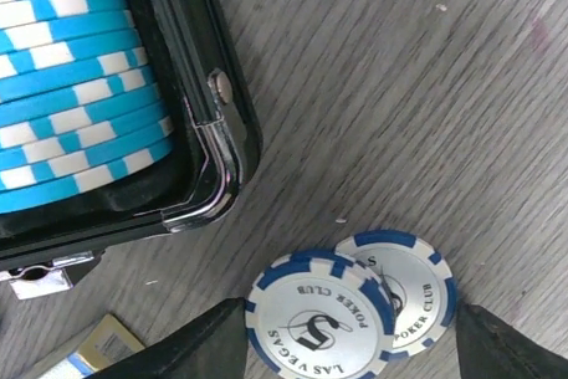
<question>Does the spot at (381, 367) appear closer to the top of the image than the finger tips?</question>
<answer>no</answer>
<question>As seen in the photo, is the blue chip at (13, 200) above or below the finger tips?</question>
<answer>above</answer>
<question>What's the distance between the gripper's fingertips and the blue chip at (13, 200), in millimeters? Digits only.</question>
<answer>85</answer>
